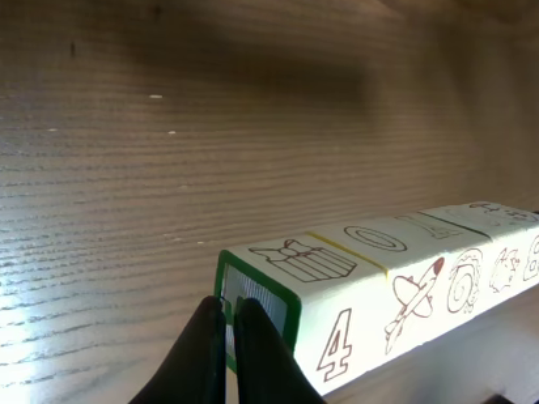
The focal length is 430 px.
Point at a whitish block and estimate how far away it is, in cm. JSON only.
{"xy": [364, 285], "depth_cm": 10.6}
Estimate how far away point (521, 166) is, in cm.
39.2
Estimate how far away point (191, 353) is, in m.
0.067
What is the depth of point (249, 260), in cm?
10.7
